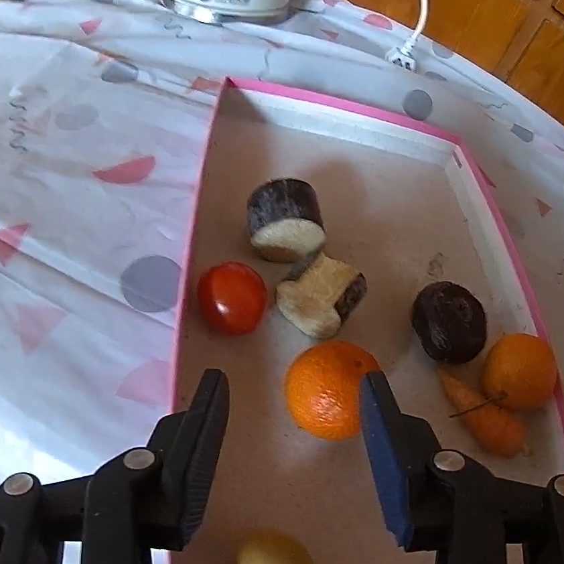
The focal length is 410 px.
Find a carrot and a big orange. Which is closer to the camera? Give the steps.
Carrot: pixel (485, 416), depth: about 17.1 cm
Big orange: pixel (328, 388), depth: about 13.8 cm
Depths: 13.8 < 17.1
Closer: big orange
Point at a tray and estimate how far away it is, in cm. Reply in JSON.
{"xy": [391, 230], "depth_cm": 24.3}
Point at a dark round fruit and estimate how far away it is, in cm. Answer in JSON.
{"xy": [448, 321], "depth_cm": 18.5}
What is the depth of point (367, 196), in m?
0.255
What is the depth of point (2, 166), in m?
0.193
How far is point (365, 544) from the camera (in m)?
0.137
